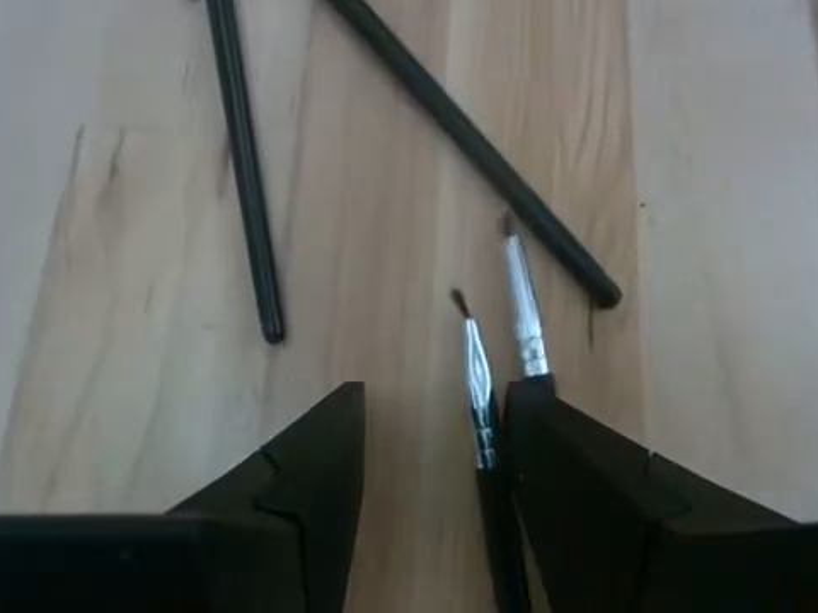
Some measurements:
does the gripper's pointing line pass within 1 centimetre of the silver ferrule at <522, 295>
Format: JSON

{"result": false}

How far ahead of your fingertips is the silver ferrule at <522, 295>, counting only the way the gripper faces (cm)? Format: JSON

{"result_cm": 1.3}

